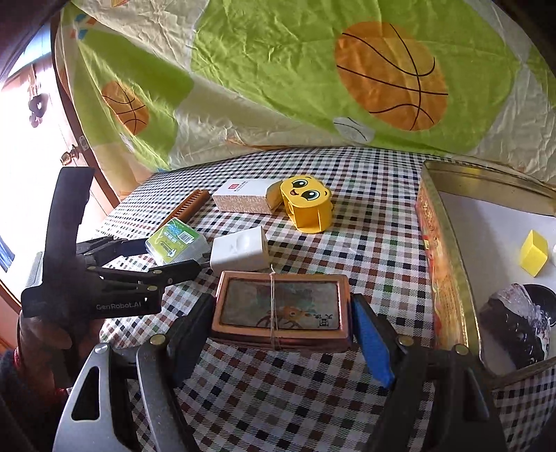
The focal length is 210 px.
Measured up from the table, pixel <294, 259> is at zero millimetres.
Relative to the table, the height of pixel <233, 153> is sixteen millimetres.
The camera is one hundred thirty-nine millimetres above the table.
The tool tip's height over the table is twenty-five millimetres.
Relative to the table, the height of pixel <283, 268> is zero millimetres.
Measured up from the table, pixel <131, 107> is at one hundred ninety-seven millimetres.
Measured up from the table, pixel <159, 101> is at one hundred seventy-three millimetres.
